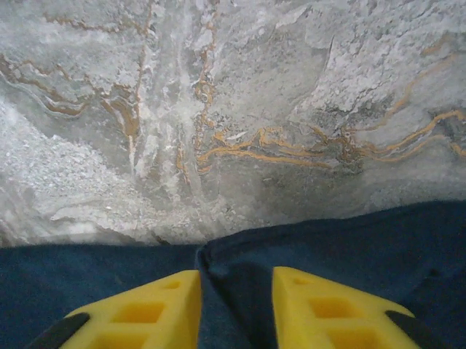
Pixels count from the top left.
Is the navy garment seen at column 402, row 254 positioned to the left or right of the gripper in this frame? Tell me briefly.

Right, judging by the image.

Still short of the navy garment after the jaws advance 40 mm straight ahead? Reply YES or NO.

NO.

